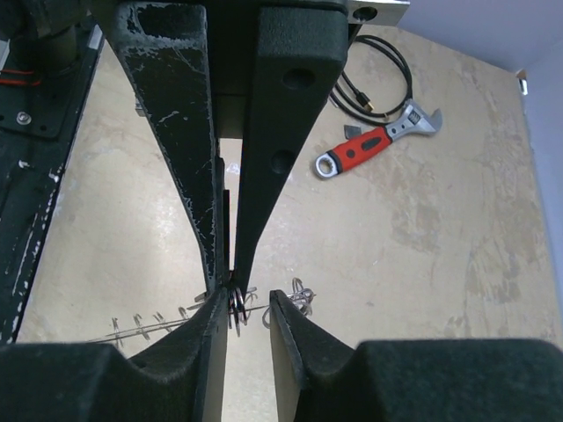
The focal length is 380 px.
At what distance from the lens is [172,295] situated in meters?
0.388

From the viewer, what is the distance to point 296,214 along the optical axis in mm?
475

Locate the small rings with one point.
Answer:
(237, 304)

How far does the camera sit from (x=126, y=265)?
379 millimetres

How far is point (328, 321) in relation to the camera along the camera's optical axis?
0.447 meters

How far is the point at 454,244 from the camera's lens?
0.559m

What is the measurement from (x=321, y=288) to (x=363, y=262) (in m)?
0.072

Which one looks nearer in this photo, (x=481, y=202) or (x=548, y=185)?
(x=481, y=202)

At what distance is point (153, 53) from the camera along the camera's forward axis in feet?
0.275

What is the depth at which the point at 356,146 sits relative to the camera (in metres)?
0.525

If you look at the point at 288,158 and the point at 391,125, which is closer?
the point at 288,158

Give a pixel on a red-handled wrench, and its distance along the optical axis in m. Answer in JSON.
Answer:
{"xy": [368, 145], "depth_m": 0.534}

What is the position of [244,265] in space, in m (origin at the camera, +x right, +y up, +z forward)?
(-0.015, -0.021, 0.149)

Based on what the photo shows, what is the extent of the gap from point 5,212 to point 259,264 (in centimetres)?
26.2

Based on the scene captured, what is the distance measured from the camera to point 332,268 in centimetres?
47.1

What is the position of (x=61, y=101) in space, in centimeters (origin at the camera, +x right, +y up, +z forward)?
(-24.0, 11.9, 39.8)

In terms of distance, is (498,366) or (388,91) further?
(388,91)

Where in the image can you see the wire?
(142, 331)

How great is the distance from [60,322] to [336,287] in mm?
300

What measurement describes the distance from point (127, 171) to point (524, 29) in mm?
721
